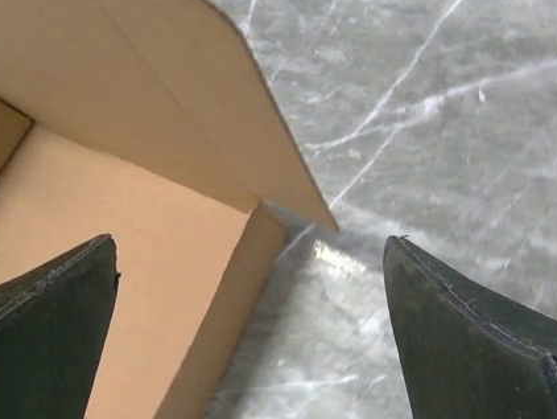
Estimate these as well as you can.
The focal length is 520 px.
- As seen in the photo, which lies farther from the camera: the surface at (281, 303) or the surface at (38, 401)?
= surface at (281, 303)
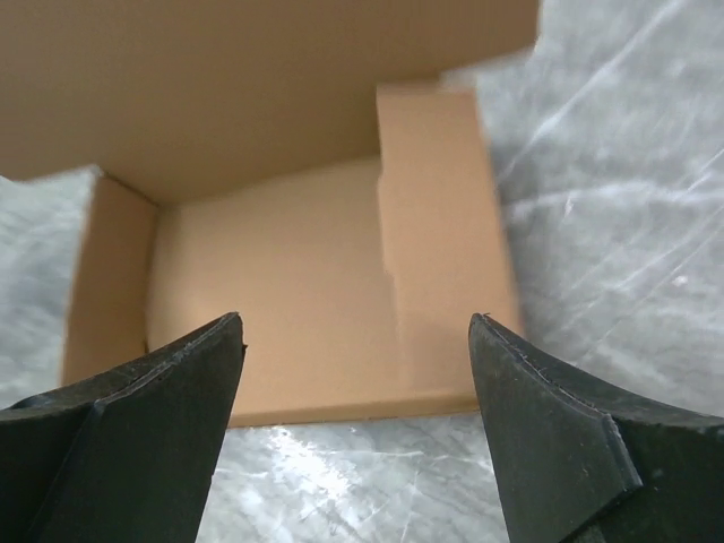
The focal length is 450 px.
- As seen in the photo, which lies farther from the camera: the surface at (565, 243) or the surface at (360, 215)?
= surface at (360, 215)
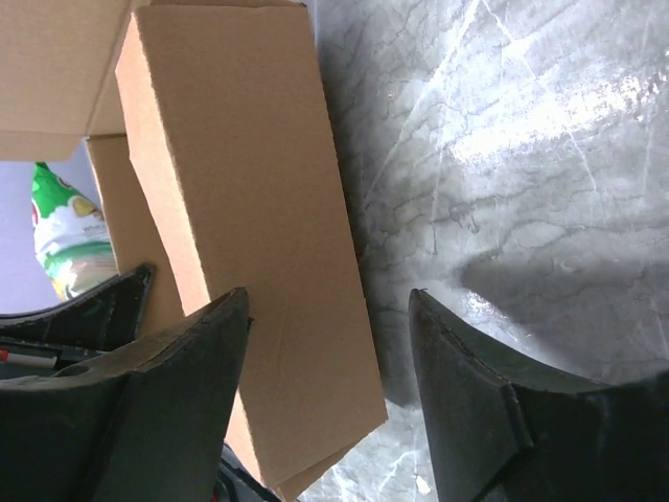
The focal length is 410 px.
- As seen in the photo, which lies farther from the camera: the surface at (644, 89) or the surface at (302, 42)?
= surface at (302, 42)
